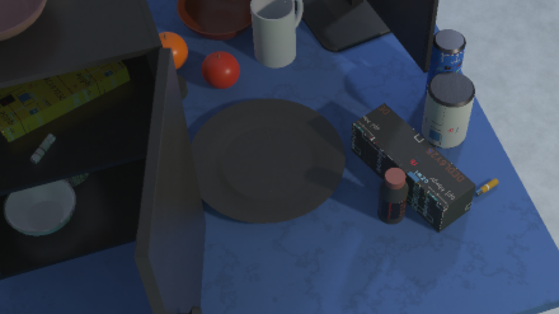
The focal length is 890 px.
What's the z-distance of the plate @ (267, 160) from the camera? -> 142 centimetres
What distance is the bowl @ (41, 207) from the camera at? -> 137 centimetres
Pixel (122, 28) and the bottle @ (393, 197): how much farther off is the second one? -> 21 centimetres
Please tell me the depth of pixel (229, 187) as seen from the camera. -> 139 centimetres
How far off is pixel (426, 62) from whoever took this picture? -> 140 centimetres
Find the distance between pixel (8, 165) and the camera. -> 119 centimetres
